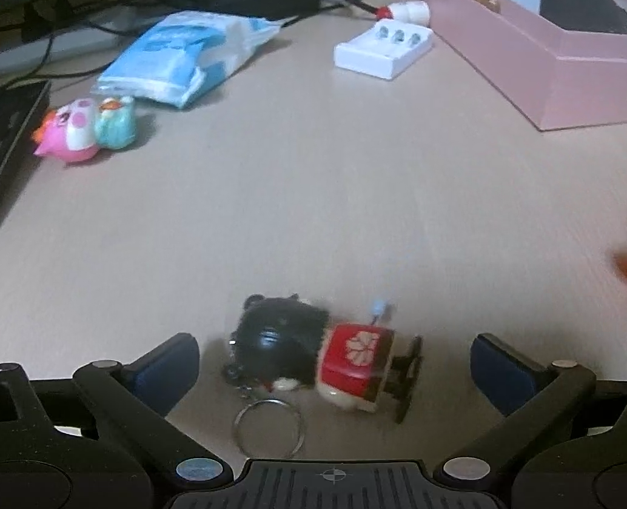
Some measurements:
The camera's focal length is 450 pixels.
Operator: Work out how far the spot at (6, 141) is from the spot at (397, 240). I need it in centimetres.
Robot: 24.4 centimetres
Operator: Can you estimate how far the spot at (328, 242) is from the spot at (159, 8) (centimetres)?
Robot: 35.8 centimetres
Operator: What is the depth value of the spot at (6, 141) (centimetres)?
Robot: 23.3 centimetres
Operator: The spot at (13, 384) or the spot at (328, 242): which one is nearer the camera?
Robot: the spot at (13, 384)
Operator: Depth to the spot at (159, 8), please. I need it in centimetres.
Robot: 39.7 centimetres
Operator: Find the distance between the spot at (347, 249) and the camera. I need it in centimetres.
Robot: 19.5 centimetres
